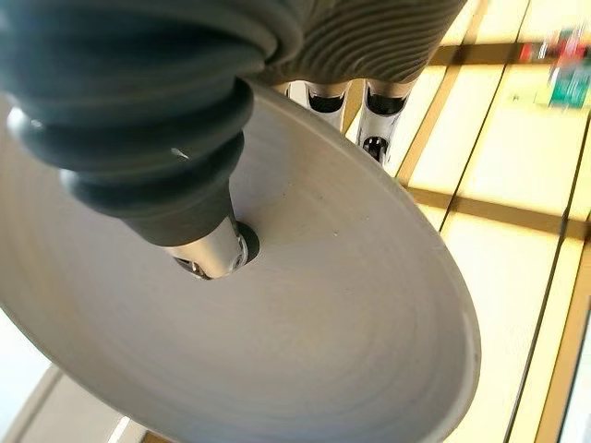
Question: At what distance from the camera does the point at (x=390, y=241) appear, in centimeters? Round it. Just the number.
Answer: 9

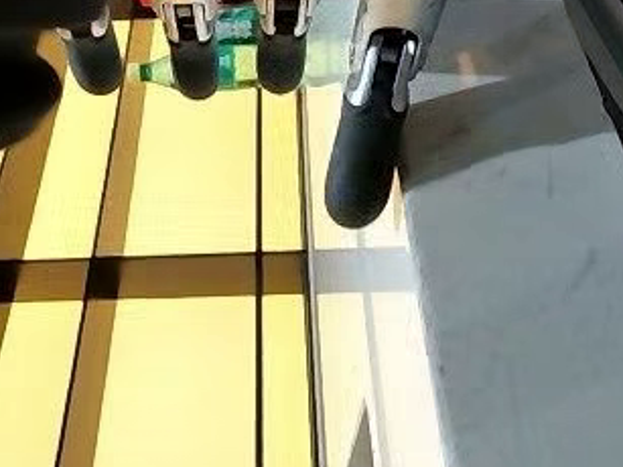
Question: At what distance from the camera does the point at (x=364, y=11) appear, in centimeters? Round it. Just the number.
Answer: 10

